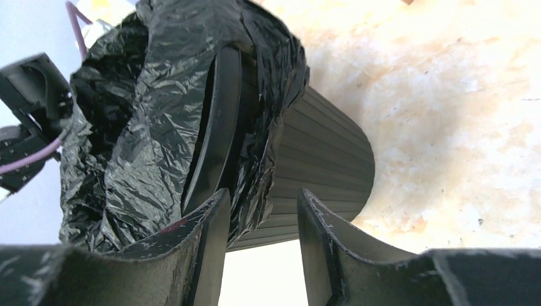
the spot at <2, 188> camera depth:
338 mm
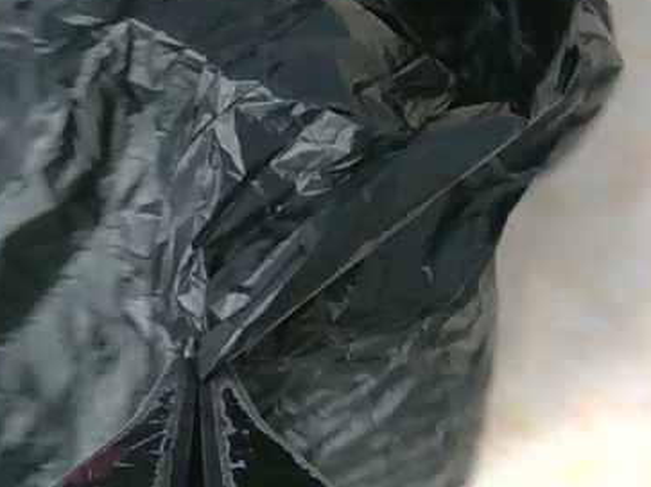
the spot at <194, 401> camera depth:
114 mm
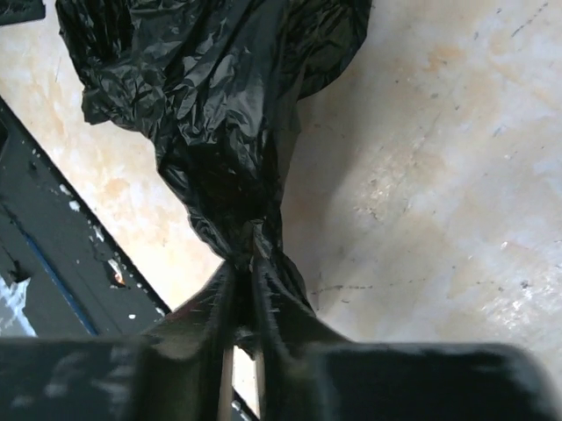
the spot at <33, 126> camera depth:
292 mm
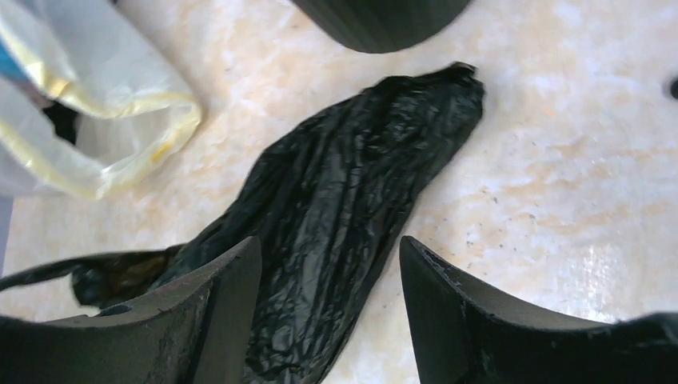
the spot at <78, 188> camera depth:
398 mm
